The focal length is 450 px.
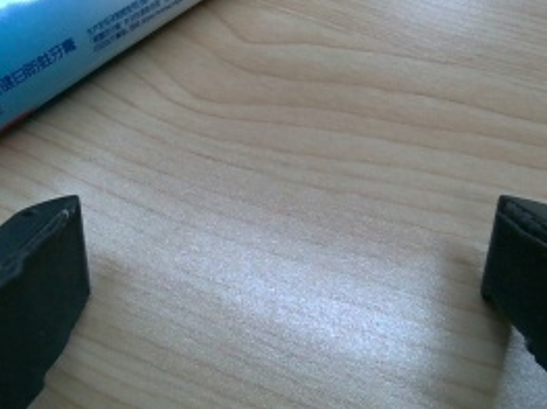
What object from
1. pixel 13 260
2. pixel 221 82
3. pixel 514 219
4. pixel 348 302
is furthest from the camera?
pixel 221 82

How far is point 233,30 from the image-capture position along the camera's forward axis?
0.136m

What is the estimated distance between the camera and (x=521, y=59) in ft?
0.446

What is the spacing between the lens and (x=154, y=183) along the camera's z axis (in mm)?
113

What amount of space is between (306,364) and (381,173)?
5.1cm

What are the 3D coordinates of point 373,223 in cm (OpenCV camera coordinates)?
(2.4, 0.4, 11.2)

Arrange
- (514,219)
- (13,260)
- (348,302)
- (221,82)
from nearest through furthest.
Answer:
(13,260)
(514,219)
(348,302)
(221,82)

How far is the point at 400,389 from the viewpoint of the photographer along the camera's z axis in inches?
3.81

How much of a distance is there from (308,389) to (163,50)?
0.328 feet

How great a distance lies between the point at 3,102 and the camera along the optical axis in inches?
3.96

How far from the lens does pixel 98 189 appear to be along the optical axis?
0.111 metres

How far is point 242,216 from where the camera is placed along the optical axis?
111 mm

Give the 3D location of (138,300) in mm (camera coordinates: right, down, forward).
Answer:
(-31, 22, 101)

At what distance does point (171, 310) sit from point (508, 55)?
120mm

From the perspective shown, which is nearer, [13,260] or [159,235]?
[13,260]

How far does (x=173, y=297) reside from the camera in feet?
0.334

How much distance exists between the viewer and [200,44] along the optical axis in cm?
13.3

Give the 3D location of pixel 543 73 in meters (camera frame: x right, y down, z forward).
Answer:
(0.078, -0.038, 0.134)

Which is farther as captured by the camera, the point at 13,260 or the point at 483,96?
the point at 483,96

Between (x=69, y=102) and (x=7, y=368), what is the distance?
0.083 meters

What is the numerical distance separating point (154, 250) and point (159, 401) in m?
0.033

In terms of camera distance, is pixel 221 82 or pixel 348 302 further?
pixel 221 82

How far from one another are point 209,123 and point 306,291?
0.052m
